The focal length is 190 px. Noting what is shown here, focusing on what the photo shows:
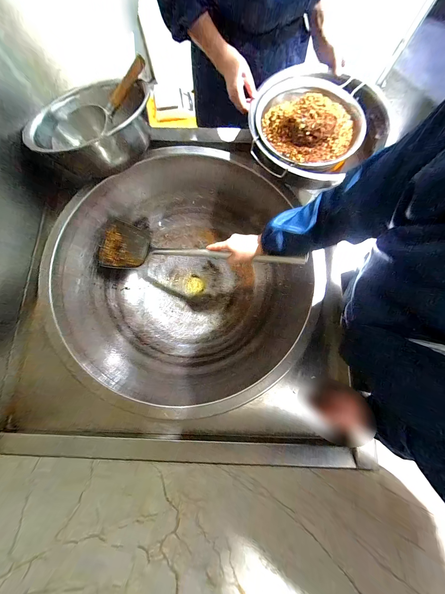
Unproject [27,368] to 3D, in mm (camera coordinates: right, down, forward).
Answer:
(-561, 206, 554)

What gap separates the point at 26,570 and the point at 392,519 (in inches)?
22.24

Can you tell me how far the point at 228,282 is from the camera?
766mm

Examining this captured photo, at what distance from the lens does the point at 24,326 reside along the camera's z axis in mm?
572

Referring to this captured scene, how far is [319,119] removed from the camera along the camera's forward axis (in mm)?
446

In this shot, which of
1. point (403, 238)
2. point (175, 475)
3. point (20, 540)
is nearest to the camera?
point (403, 238)

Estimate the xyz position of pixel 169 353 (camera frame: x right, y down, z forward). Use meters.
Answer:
(-0.177, 0.188, 0.640)

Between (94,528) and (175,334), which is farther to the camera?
(175,334)

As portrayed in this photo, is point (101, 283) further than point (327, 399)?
Yes

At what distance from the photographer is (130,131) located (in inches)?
21.58

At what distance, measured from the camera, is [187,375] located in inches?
22.81

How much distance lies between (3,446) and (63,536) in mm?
342

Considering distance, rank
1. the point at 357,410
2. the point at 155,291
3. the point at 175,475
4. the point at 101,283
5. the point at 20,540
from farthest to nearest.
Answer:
the point at 155,291 > the point at 101,283 > the point at 357,410 > the point at 175,475 > the point at 20,540

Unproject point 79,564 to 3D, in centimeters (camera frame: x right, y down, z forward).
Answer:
(-18.8, 35.3, 25.5)

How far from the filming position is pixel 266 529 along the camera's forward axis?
0.32 m

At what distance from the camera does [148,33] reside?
4.014 feet

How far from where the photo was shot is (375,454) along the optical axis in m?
0.50

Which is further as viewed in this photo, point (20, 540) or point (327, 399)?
point (327, 399)

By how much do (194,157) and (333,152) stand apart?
0.41 meters

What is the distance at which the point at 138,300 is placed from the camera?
71.4cm

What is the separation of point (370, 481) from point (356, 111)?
92.5cm

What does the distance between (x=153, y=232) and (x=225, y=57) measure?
1.716 ft
